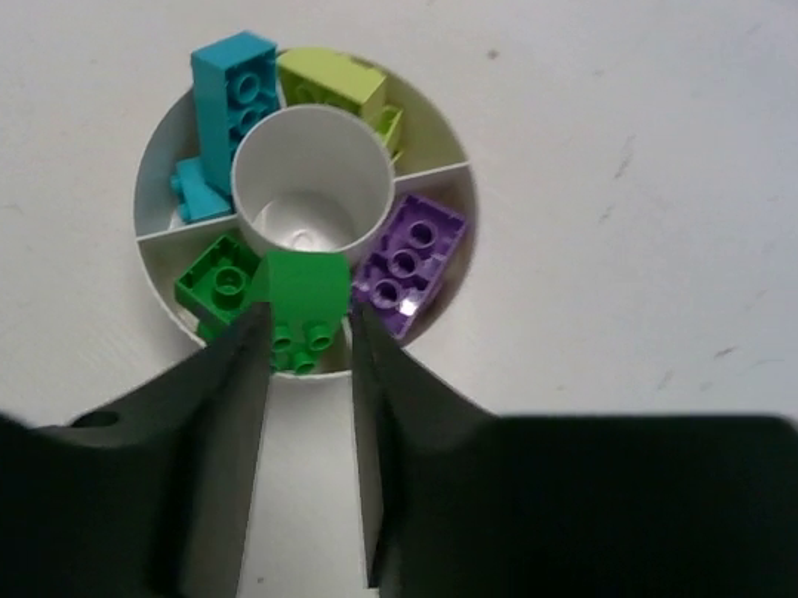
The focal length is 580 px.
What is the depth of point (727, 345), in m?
0.346
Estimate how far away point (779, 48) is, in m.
0.410
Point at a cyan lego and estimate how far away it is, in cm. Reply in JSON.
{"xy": [234, 71], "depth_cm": 23.7}
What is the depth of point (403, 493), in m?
0.050
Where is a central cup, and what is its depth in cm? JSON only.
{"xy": [313, 172], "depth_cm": 24.7}
